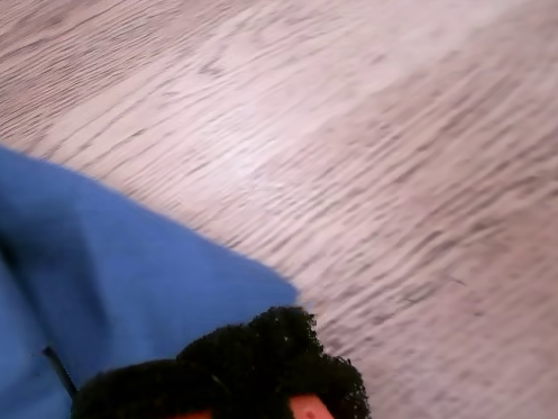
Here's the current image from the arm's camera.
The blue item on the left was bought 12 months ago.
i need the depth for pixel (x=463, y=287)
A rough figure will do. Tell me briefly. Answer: Maybe 0.13 m.
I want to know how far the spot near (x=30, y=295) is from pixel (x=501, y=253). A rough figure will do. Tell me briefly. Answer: Somewhere around 0.15 m.
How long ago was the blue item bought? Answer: 12 months ago
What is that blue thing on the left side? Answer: a piece of cloth
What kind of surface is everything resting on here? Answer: a light wood-grain surface
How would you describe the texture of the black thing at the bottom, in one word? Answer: fuzzy
